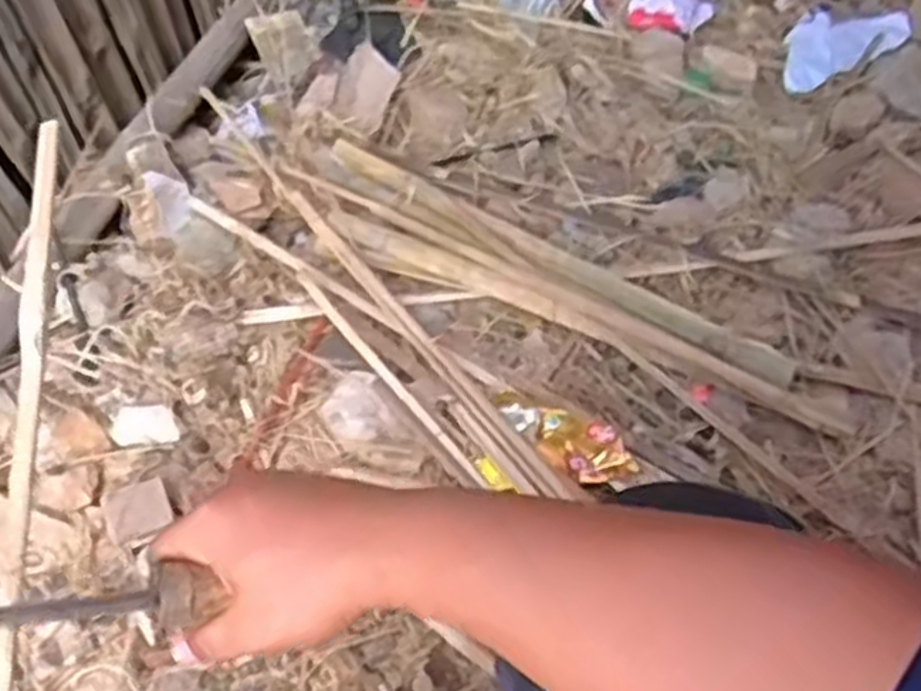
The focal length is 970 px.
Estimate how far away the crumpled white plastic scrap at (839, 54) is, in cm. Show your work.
Edges: (782, 81), (910, 16)
Physical span ≈ 18.1 cm
Span in the image = √((910 - 782)² + (81 - 16)²) = 144 px
Distance from the camera = focal length · physical span / span in the image = 970 · 18.1 / 144 = 121.9 cm
